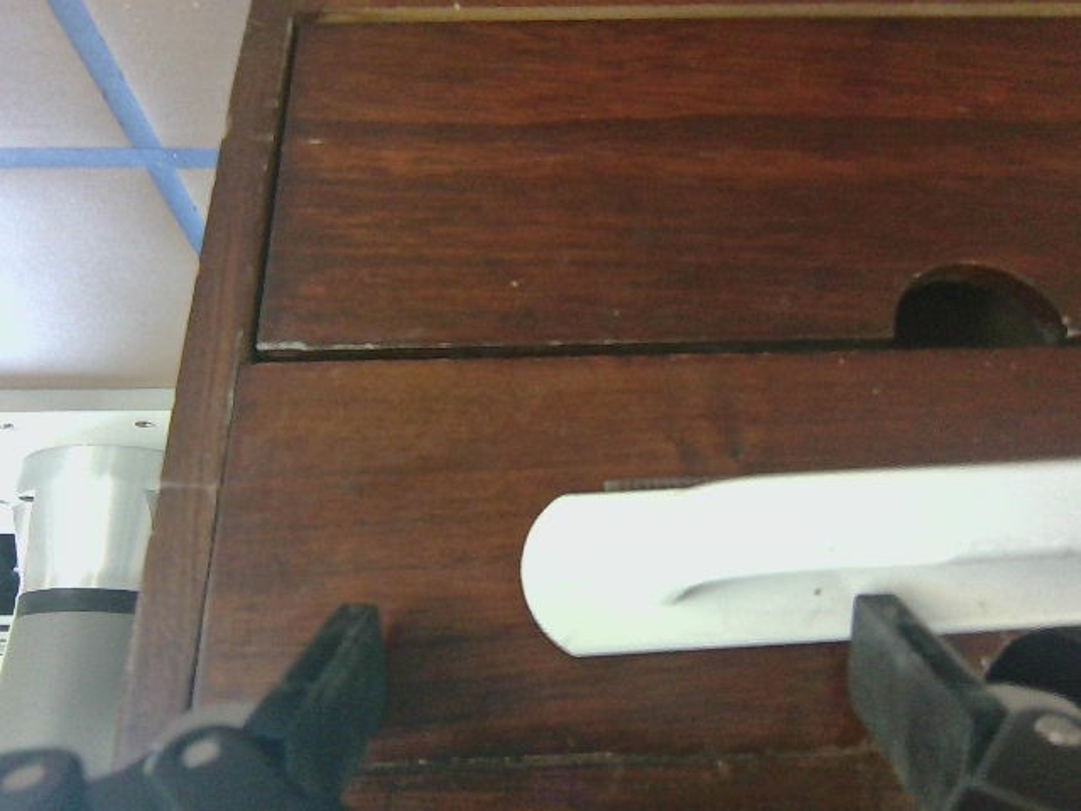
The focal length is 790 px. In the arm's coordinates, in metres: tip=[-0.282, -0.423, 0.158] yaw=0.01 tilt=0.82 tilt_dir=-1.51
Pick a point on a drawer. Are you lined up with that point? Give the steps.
Drawer: pixel (537, 186)
Going straight down, the gripper lands at: (610, 596)
Gap right in the picture ≈ -0.010 m
Gap up in the picture ≈ 0.021 m
Picture right, in the arm's axes = (cos(yaw), sin(yaw)) = (cos(0.01), sin(0.01)) = (1.000, 0.010)
Picture up, in the arm's axes = (-sin(yaw), cos(yaw)) = (-0.010, 1.000)
Move = gap right × picture right + gap up × picture up = -0.010 × (1.000, 0.010) + 0.021 × (-0.010, 1.000) = (-0.010, 0.021) m
Target = tip + move = (-0.282, -0.423) + (-0.010, 0.021) = (-0.292, -0.402) m
Distance to move = √((-0.010)² + 0.021²) = 0.023 m
Lined up (within 0.02 m)? 0.023 ≥ 0.02, so no
